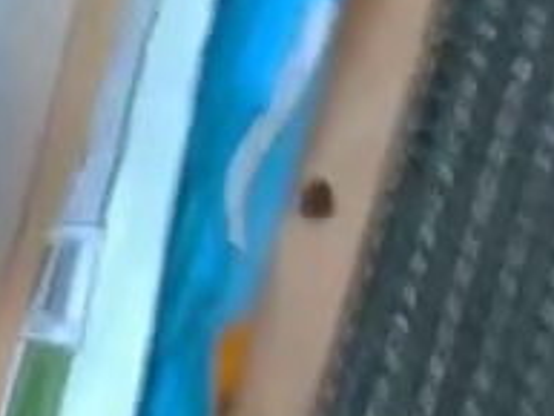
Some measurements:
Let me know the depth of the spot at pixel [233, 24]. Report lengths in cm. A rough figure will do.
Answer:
15
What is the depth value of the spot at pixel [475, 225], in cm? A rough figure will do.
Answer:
15
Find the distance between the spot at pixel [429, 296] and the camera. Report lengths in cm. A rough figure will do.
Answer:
15
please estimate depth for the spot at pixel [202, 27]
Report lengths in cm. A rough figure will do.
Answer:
15
